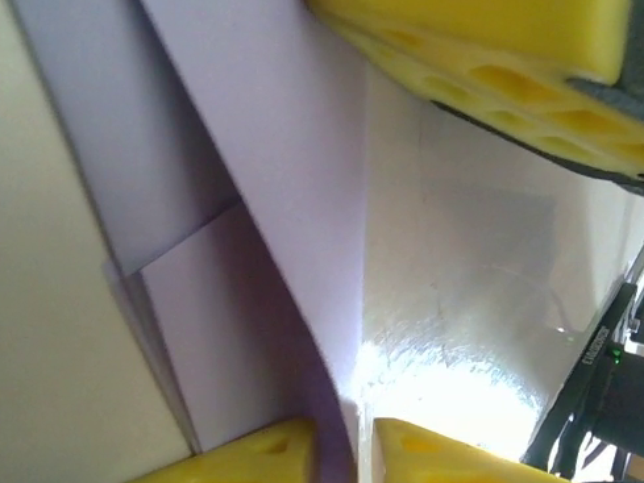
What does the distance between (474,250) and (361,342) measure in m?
0.053

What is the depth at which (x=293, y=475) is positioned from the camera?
0.229ft

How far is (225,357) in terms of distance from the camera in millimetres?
75

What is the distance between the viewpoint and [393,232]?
0.352 feet

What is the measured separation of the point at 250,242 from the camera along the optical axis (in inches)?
2.90

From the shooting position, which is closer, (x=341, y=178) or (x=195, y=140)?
(x=195, y=140)

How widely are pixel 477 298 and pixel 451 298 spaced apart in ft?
0.067

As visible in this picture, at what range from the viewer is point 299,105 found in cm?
7.7

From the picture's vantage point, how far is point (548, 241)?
202mm

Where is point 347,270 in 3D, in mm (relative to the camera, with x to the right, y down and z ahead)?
(5, 5, 93)

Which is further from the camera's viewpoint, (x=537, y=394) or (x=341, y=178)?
(x=537, y=394)

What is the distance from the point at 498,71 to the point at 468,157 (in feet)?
0.219

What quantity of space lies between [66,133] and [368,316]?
7.0 cm

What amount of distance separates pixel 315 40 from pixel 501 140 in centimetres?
8.2

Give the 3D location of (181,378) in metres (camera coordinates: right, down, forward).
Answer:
(-0.019, 0.018, 0.070)

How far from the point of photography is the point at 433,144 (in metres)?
0.112

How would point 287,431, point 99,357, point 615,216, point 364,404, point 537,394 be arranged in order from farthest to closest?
point 615,216 > point 537,394 > point 364,404 > point 287,431 > point 99,357

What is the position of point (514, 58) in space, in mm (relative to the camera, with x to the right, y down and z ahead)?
(20, -19, 54)

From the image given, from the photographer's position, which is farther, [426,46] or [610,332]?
[610,332]

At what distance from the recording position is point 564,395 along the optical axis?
30.0cm

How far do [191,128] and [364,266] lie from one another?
0.047 metres

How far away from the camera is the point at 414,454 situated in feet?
0.244

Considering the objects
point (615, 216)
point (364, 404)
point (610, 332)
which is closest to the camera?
point (364, 404)
